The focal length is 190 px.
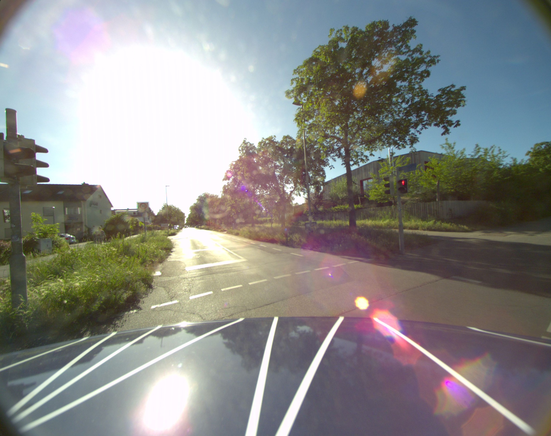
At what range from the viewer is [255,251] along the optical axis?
1048cm

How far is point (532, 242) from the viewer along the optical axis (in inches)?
338

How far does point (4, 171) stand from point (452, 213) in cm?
2128

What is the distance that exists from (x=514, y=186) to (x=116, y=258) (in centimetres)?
3293

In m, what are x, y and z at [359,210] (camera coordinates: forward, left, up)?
(21.53, -9.29, 1.05)

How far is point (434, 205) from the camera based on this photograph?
15082 mm

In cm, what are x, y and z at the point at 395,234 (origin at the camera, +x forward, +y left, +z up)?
(974, -598, -74)

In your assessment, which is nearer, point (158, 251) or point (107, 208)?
point (158, 251)

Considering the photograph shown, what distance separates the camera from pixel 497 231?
11.9 meters

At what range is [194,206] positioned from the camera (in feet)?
239

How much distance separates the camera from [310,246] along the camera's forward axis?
10.3 m

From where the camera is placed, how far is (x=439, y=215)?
14.9 meters

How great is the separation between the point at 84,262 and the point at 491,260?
1293 cm

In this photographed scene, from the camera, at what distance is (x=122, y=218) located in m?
30.3

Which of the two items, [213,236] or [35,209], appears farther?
[35,209]

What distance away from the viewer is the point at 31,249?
11347mm

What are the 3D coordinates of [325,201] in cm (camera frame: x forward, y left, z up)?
(3083, -784, 304)

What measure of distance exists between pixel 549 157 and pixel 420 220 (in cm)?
4253

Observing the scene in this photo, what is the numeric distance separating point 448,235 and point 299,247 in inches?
363

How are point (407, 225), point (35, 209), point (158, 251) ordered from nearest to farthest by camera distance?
point (158, 251), point (407, 225), point (35, 209)

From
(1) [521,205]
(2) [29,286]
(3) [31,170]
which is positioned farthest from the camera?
(1) [521,205]

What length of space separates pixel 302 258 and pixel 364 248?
2.58 m

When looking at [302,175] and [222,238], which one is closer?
[302,175]
